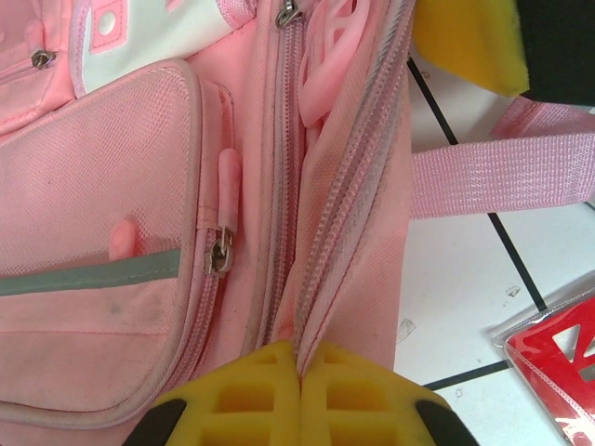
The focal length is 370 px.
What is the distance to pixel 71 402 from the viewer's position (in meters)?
0.14

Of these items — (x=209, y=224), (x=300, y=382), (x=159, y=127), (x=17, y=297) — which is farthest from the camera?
(x=17, y=297)

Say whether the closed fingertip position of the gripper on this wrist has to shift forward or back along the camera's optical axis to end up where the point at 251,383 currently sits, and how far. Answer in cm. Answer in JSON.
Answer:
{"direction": "back", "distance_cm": 2.2}

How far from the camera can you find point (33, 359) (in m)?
0.17

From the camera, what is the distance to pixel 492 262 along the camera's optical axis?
0.18 meters

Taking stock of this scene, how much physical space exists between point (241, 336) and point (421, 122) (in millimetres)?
155

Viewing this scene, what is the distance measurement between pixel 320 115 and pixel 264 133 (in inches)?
0.80

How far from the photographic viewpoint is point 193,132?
13.5 centimetres

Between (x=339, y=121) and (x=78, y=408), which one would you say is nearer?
(x=339, y=121)

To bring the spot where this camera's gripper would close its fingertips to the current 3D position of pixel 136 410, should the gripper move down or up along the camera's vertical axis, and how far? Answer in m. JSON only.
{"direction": "down", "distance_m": 0.032}

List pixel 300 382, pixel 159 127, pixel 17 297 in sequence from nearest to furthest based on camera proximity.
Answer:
pixel 300 382
pixel 159 127
pixel 17 297

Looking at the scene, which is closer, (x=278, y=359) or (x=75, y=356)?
(x=278, y=359)

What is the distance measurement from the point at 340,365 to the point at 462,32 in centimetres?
8.0

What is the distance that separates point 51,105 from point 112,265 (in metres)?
0.12

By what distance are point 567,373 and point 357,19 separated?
0.555 feet

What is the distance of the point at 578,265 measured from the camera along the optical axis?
171 mm

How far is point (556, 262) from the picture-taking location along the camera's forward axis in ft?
0.57

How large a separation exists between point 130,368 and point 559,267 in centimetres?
19.4

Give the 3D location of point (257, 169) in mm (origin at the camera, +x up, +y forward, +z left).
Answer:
(19, 127, 13)

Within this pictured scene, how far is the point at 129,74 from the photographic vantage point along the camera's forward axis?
0.17 metres

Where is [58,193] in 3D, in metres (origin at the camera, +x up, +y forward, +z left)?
(0.016, 0.187, 0.122)

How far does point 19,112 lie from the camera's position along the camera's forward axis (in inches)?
8.54

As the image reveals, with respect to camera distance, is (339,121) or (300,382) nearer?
(300,382)

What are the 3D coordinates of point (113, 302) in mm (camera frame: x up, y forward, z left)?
(-32, 149, 74)

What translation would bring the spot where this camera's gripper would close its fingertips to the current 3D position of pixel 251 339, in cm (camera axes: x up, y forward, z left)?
(-0.2, 2.2, 1.5)

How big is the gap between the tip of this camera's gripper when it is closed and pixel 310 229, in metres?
0.03

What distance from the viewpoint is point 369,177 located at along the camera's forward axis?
0.272ft
